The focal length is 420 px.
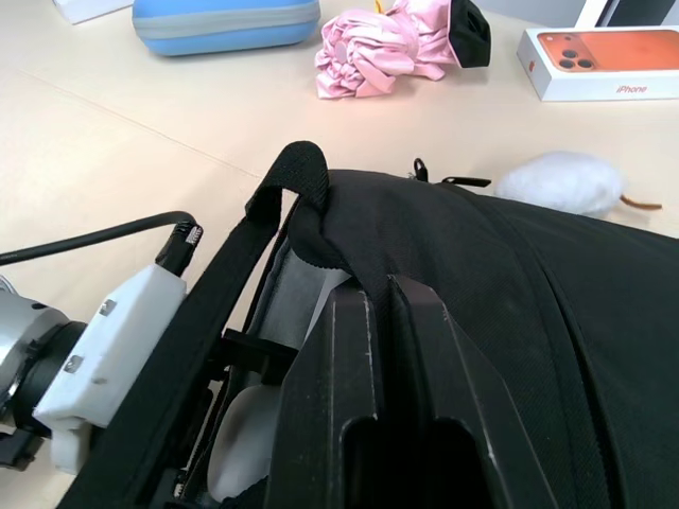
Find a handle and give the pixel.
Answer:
(302, 175)

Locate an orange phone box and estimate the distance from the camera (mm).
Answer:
(605,63), 404 mm

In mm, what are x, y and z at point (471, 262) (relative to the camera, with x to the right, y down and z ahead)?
(41, 3, 131)

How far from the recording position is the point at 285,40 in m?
0.452

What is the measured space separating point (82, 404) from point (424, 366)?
101 millimetres

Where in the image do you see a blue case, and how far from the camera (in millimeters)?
[224,24], 426 millimeters

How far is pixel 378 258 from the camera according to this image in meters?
0.107

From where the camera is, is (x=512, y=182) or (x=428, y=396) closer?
(x=428, y=396)

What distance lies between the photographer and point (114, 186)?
13.00 inches

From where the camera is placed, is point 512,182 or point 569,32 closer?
point 512,182

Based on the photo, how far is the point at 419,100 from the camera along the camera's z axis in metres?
0.402

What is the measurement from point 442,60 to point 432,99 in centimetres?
4.1

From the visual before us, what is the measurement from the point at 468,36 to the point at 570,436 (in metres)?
0.379

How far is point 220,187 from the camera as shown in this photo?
331mm

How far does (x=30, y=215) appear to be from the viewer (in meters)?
0.308

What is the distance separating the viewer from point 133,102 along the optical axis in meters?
0.401

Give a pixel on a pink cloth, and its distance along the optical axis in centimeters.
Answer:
[382, 48], 38.5 centimeters

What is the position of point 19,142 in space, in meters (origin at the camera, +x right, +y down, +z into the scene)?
(-0.284, -0.097, 0.363)

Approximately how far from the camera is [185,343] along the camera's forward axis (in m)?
0.106

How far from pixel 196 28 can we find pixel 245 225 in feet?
1.242
